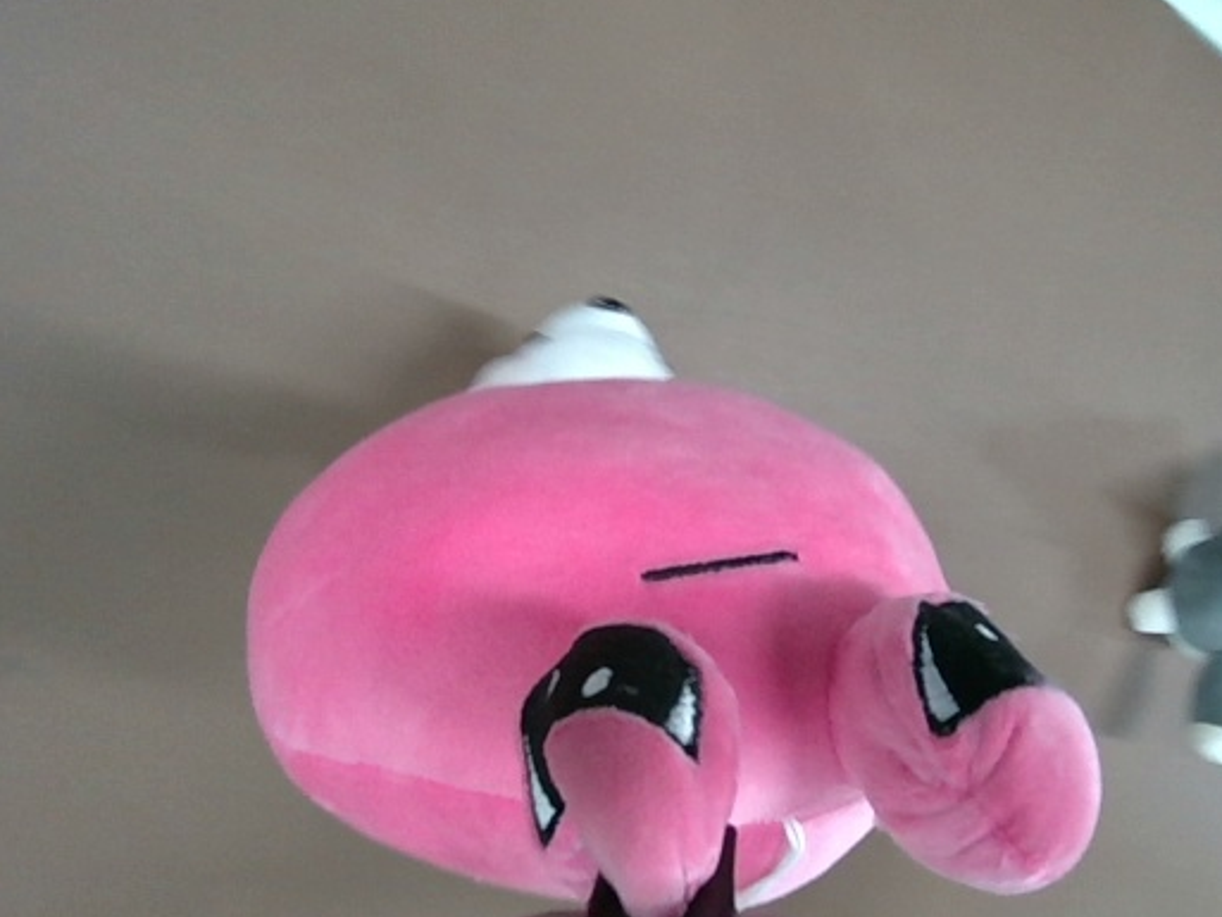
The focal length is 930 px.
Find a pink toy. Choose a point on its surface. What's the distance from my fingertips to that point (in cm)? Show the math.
Where the fingertips would meet: pixel (671, 914), depth ≈ 16.4 cm
Pink toy: pixel (522, 572), depth ≈ 18.4 cm
Ahead = object depth − fingertip depth = 18.4 − 16.4 = 2.0 cm
Right of the fingertips ≈ -3.1 cm
Down from the fingertips ≈ -6.1 cm
Straight-line distance = √(ahead² + right² + down²) = √(2.0² + (-3.1)² + (-6.1)²) = 7.1 cm
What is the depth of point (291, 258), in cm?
49.9
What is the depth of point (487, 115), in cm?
52.4
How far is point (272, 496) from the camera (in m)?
0.522
